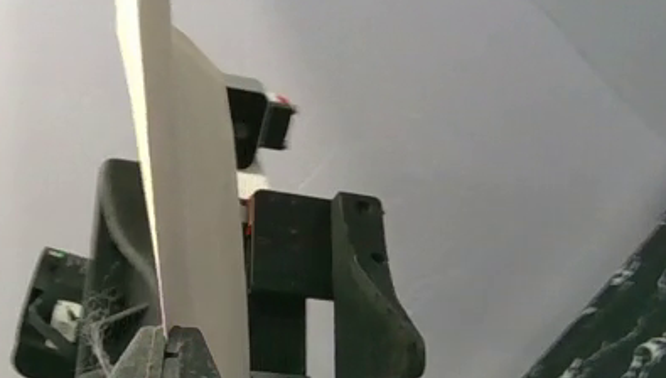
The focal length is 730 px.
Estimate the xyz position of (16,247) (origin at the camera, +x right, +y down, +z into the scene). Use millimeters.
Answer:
(-323, 58, 706)

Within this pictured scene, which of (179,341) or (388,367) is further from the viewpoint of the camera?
(388,367)

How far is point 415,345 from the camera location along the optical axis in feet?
0.848

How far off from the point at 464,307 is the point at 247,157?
21.38 inches

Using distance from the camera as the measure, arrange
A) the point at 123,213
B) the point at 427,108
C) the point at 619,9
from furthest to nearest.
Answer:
the point at 427,108, the point at 619,9, the point at 123,213

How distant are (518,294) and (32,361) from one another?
634 millimetres

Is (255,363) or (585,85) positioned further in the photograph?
(585,85)

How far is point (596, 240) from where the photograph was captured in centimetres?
89.7

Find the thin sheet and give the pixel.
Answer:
[172, 147]

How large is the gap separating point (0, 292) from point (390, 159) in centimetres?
43.6

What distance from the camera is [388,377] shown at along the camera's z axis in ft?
0.878

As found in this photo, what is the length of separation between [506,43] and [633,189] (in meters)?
0.233

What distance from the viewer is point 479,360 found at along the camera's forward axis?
87.5cm

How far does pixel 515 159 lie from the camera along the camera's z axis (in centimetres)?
85.8

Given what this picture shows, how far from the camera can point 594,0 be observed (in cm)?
77.7

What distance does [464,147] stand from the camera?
32.99 inches

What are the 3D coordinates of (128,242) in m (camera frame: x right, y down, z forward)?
(-0.080, 0.021, 0.279)

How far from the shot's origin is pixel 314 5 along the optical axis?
0.770 metres
